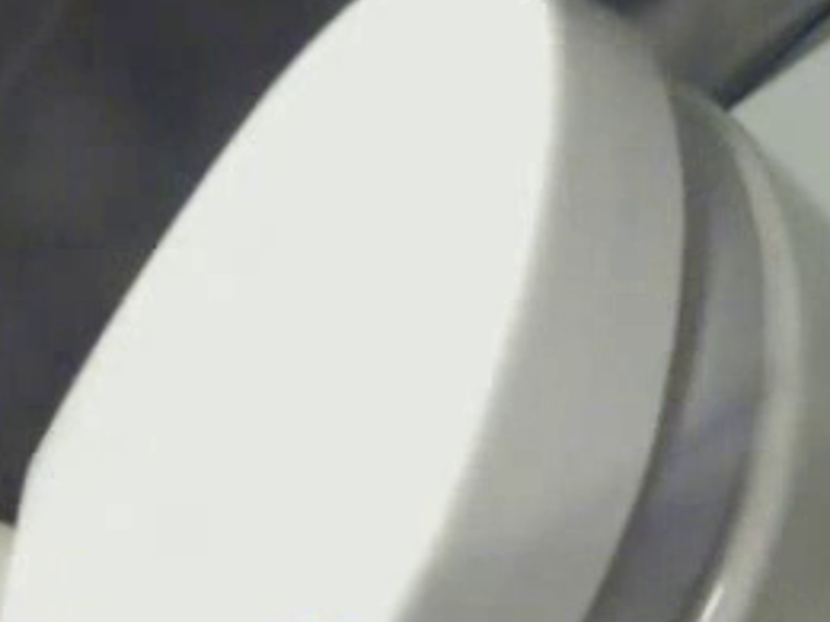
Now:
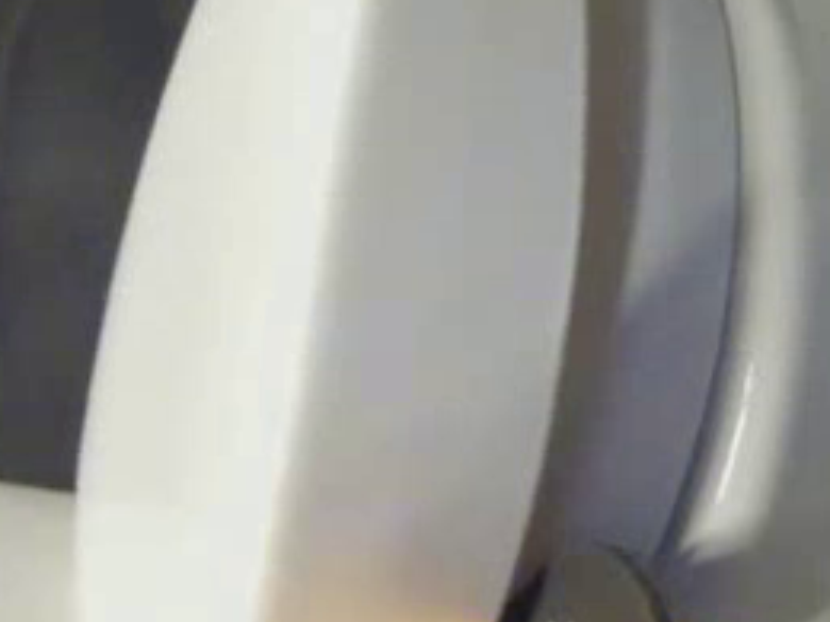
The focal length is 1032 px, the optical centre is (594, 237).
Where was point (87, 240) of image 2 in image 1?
[33, 278]
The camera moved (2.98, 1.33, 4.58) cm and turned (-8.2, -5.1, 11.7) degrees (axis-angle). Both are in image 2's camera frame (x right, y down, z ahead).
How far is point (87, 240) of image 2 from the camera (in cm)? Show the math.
In image 1: (33, 278)
Lens distortion: too large to triangulate
Depth by eye ≈ 95.1 cm
